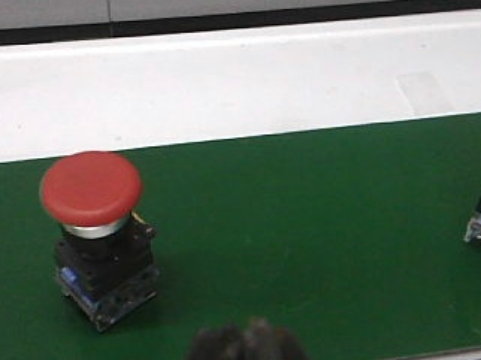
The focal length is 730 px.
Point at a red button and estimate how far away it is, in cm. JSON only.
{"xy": [88, 188], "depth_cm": 28.0}
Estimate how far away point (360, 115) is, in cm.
52.3
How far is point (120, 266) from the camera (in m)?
0.303
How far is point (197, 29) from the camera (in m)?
0.589
